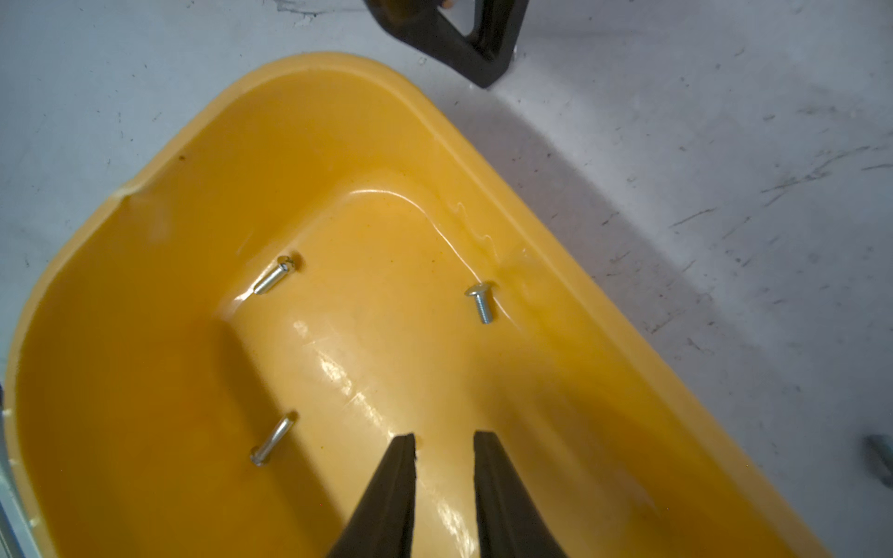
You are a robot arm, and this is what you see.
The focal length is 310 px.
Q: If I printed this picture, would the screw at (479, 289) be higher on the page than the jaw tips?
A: Yes.
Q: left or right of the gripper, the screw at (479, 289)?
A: Right.
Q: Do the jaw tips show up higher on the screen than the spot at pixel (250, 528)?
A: Yes.
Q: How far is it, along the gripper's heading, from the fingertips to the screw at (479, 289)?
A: About 6.0 cm.
